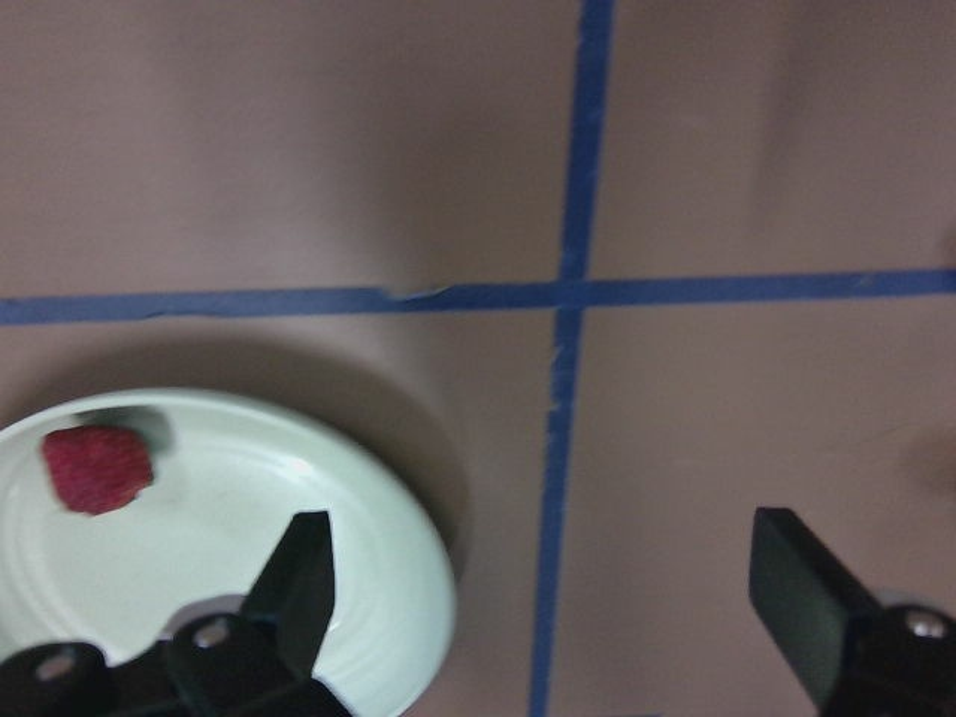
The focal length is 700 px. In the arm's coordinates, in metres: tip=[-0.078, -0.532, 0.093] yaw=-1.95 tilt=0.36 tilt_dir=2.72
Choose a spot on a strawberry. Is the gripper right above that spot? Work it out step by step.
Strawberry: at (97, 463)
Going straight down, the gripper lands at: (532, 322)
Gap right in the image ≈ -0.147 m
Gap up in the image ≈ -0.035 m
Image right, in the arm's axes = (cos(yaw), sin(yaw)) = (cos(-1.95), sin(-1.95)) = (-0.370, -0.929)
Image up, in the arm's axes = (-sin(yaw), cos(yaw)) = (0.929, -0.370)
Move = gap right * image right + gap up * image up = -0.147 * (-0.370, -0.929) + (-0.035) * (0.929, -0.370) = (0.022, 0.150) m
Target = tip + move = (-0.078, -0.532) + (0.022, 0.150) = (-0.056, -0.382) m
Distance to move = sqrt(0.022^2 + 0.150^2) = 0.152 m
Lined up (within 0.02 m)? 0.152 >= 0.02, so no
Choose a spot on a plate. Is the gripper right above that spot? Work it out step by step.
Plate: at (241, 463)
Going straight down, the gripper lands at: (532, 322)
Gap right in the image ≈ -0.107 m
Gap up in the image ≈ -0.050 m
Image right, in the arm's axes = (cos(yaw), sin(yaw)) = (cos(-1.95), sin(-1.95)) = (-0.370, -0.929)
Image up, in the arm's axes = (-sin(yaw), cos(yaw)) = (0.929, -0.370)
Move = gap right * image right + gap up * image up = -0.107 * (-0.370, -0.929) + (-0.050) * (0.929, -0.370) = (-0.007, 0.118) m
Target = tip + move = (-0.078, -0.532) + (-0.007, 0.118) = (-0.085, -0.414) m
Distance to move = sqrt((-0.007)^2 + 0.118^2) = 0.118 m
Lined up (within 0.02 m)? 0.118 >= 0.02, so no
